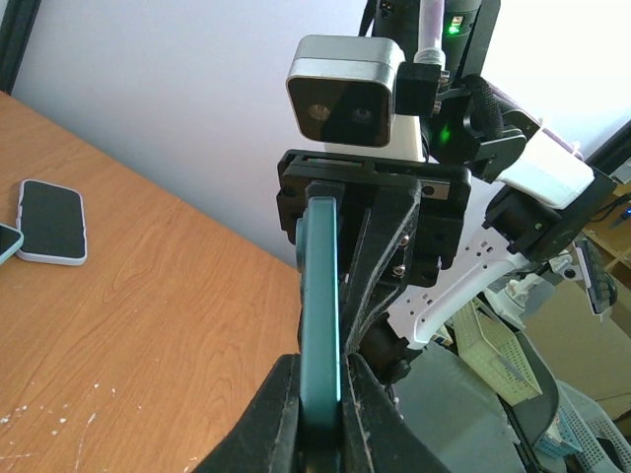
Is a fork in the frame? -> No.
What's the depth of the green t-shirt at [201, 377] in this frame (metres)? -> This photo doesn't show any green t-shirt.
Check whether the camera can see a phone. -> Yes.
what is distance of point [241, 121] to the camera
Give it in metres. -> 0.745 metres.
